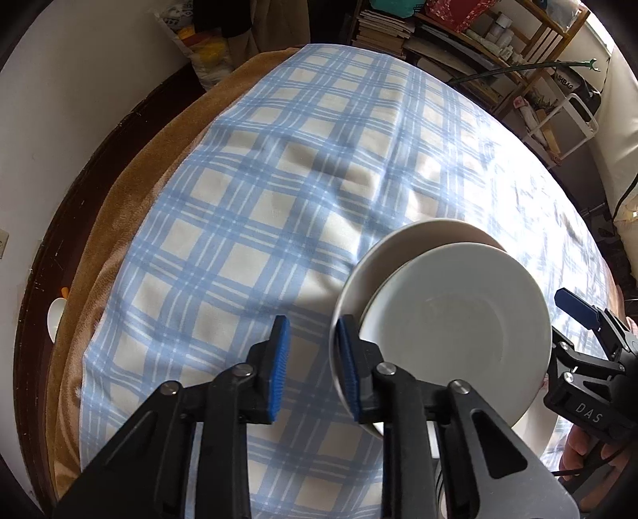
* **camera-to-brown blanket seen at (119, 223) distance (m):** 0.25
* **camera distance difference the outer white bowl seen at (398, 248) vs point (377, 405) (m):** 0.06
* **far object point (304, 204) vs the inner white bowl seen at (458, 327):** point (304, 204)
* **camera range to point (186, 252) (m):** 0.17
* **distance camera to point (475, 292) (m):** 0.11
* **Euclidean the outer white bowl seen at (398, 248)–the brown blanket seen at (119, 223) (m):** 0.33
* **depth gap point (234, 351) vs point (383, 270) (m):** 0.02
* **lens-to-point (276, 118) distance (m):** 0.22
